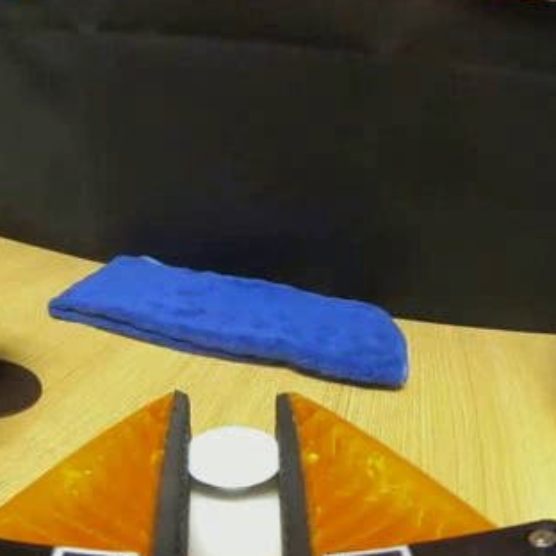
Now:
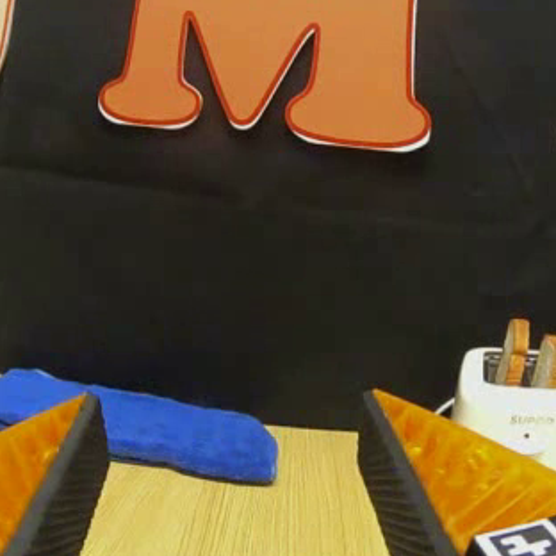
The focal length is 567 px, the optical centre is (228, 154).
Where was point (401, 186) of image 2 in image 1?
[550, 41]
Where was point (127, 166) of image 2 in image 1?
[244, 22]
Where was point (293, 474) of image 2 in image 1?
[424, 377]
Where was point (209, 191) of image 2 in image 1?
[337, 45]
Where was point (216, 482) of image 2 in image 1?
[341, 384]
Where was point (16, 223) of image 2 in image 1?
[123, 95]
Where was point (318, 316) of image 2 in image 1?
[459, 190]
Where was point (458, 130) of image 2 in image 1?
out of view
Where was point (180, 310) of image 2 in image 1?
[306, 184]
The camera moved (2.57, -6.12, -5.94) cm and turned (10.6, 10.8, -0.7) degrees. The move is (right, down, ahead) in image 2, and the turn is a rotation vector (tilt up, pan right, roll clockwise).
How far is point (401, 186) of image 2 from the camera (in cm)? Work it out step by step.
Same point in image 1: (550, 41)
Lens distortion: too large to triangulate
Estimated depth: about 56.4 cm
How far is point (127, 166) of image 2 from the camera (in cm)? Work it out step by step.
Same point in image 1: (244, 22)
Lens distortion: too large to triangulate
Estimated depth: about 63.2 cm
